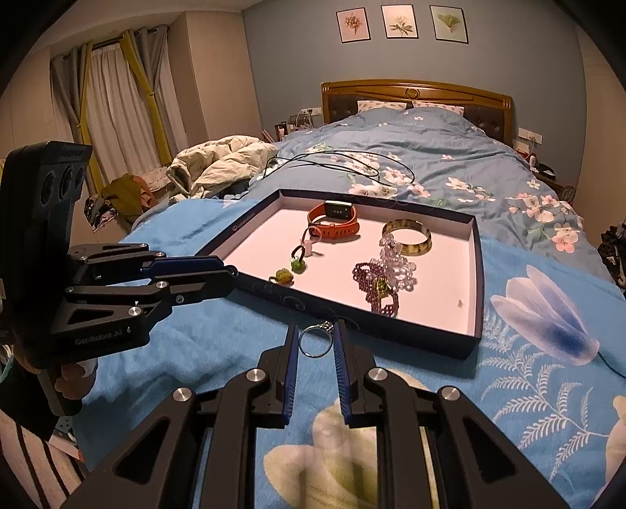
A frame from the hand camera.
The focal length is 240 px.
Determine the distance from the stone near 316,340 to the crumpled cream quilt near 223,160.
The distance separating the stone near 316,340 and the crumpled cream quilt near 223,160 is roughly 879 mm.
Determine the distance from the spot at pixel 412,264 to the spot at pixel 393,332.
The distance separating the spot at pixel 412,264 and the spot at pixel 393,332 is roughly 99 mm.
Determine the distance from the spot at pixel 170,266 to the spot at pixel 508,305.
The distance separating the spot at pixel 170,266 and the spot at pixel 508,305 is roughly 301 mm.
